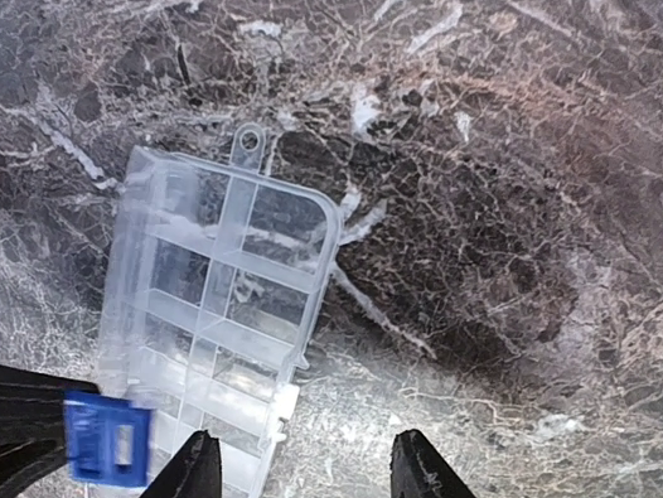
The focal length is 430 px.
Q: in the cam frame, jaws up or down toward the lid at (222, 256)
Tell me briefly.
A: In the picture, up.
Q: The lid at (222, 256): still ahead of the fingertips after they advance 3 centimetres in the direction they face?
A: yes
Q: In order to align with the blue latch, should the arm translate left or right? Tell me briefly.
A: Left, no doubt.
Q: What direction, left or right, puts the gripper in line with the lid at (222, 256)? Tell me briefly.
A: Left, I think.
Q: vertical distance from gripper axis to the blue latch (tool frame)? Tell me briefly.
A: Should be 1.3 centimetres up.
